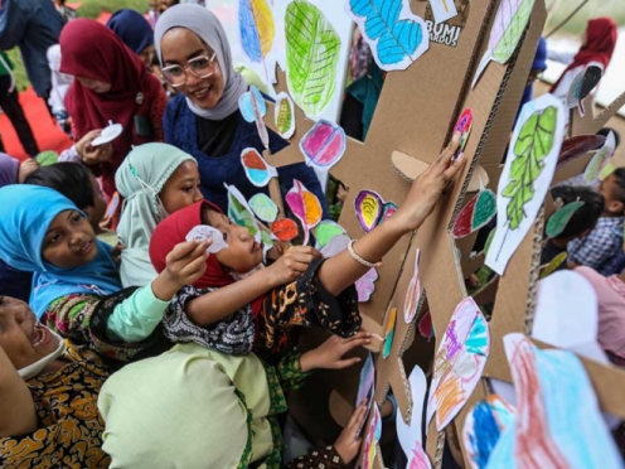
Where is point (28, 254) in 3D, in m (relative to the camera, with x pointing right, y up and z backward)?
(-0.76, -0.05, -1.09)

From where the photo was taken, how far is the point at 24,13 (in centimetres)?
233

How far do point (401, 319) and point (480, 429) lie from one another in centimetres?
36

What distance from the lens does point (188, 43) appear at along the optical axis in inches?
43.0

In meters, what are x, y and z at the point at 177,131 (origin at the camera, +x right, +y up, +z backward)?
(-0.46, 0.35, -1.37)

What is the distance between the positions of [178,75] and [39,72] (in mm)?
2081

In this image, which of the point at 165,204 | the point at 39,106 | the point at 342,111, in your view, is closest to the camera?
the point at 165,204

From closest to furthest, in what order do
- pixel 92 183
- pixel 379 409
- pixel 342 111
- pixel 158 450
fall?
pixel 158 450, pixel 379 409, pixel 92 183, pixel 342 111

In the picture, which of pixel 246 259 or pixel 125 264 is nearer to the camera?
pixel 246 259

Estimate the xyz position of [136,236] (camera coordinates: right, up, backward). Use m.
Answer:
(-0.52, -0.01, -1.20)

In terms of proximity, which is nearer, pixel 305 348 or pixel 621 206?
pixel 305 348

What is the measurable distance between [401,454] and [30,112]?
4.26 m

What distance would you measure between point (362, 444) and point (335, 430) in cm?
36

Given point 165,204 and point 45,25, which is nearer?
point 165,204

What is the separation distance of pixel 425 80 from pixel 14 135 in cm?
385

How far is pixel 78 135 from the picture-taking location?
1.88 m

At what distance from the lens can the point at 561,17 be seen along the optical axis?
7.92ft

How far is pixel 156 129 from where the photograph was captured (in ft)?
5.83

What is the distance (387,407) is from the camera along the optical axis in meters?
1.07

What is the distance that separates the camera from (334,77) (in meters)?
0.79

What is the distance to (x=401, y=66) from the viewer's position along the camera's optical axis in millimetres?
646

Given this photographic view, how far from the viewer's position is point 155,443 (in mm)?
641

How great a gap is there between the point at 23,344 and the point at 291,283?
506mm
